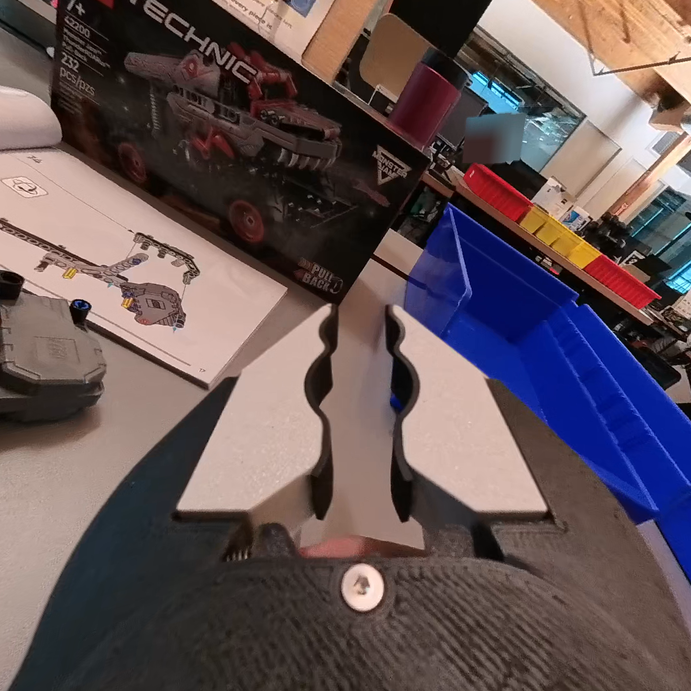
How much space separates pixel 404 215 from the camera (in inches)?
75.45

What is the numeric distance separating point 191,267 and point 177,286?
0.092 feet

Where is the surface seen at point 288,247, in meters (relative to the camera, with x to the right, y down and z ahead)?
(-0.046, -0.082, 0.298)

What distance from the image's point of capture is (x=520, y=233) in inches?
60.04

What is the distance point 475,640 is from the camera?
0.045m

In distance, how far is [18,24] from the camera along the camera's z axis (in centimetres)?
40.4

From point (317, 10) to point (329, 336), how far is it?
0.378 m

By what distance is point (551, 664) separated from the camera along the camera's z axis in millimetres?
42

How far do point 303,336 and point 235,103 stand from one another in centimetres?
22.5

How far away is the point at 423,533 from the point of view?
0.627 ft

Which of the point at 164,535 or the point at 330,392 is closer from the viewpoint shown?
the point at 164,535

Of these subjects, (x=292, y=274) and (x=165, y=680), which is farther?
(x=292, y=274)

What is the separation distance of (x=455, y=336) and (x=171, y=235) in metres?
0.297

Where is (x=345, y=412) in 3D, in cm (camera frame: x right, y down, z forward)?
(0.1, 4.3, 23.2)

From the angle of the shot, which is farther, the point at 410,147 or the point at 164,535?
the point at 410,147

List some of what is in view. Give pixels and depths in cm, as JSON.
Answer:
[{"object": "partly built model", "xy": [36, 355], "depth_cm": 13.4}]

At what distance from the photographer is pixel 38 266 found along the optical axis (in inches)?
7.55

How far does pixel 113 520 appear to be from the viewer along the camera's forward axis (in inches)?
2.52
